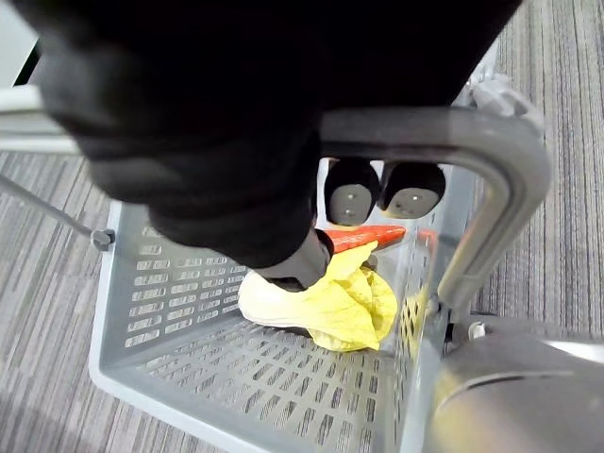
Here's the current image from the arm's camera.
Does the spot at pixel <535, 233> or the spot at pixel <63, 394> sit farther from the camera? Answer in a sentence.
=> As for the spot at pixel <535, 233> and the spot at pixel <63, 394>, the farther away is the spot at pixel <63, 394>.
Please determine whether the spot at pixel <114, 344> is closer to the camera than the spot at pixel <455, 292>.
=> no
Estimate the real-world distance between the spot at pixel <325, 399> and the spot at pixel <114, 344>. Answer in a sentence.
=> Measured in 3D, the distance from the spot at pixel <325, 399> to the spot at pixel <114, 344> is 201 millimeters.
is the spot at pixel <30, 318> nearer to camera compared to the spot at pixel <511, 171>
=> no
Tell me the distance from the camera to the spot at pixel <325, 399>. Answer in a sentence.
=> In this image, the depth of the spot at pixel <325, 399> is roughly 254 millimeters.
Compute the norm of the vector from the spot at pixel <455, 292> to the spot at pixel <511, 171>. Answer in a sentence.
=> The real-world distance between the spot at pixel <455, 292> and the spot at pixel <511, 171> is approximately 69 millimeters.
